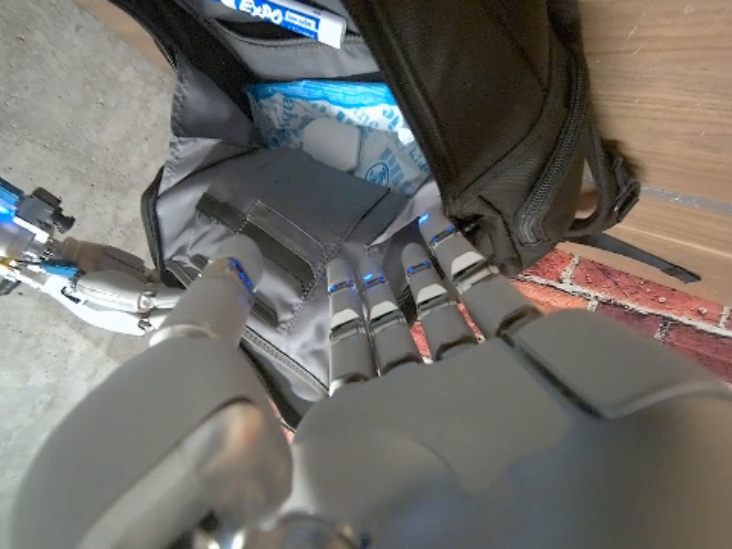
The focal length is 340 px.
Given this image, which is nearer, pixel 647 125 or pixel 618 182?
pixel 647 125

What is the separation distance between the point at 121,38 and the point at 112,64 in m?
0.056

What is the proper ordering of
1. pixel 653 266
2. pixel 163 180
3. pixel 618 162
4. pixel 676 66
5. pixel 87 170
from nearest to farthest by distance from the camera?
pixel 676 66
pixel 618 162
pixel 163 180
pixel 653 266
pixel 87 170

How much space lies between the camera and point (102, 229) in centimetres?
86.8

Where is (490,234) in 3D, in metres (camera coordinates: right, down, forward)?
(0.101, -0.030, 0.280)

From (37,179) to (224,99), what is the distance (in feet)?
2.302

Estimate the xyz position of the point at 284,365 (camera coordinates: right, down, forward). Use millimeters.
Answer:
(-73, 75, 300)

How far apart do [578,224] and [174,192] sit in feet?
1.434

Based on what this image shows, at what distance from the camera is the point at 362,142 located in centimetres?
35.1

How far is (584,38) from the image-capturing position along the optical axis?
235mm

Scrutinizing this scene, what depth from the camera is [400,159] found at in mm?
330

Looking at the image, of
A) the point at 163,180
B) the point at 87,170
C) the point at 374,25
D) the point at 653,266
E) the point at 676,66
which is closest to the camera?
the point at 374,25

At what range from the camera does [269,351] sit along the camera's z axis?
29.8cm

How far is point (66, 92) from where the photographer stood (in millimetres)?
734

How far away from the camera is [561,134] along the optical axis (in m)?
0.200

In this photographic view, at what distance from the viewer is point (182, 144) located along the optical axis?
354 mm

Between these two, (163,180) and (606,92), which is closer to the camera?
(606,92)

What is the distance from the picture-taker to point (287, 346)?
294 millimetres

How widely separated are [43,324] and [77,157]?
0.394 metres

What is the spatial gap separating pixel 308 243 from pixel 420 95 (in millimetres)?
177

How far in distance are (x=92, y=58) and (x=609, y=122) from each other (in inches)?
38.41

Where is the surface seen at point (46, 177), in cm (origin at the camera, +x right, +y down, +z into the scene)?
(-72.3, -20.0, 75.8)

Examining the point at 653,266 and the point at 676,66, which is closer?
the point at 676,66
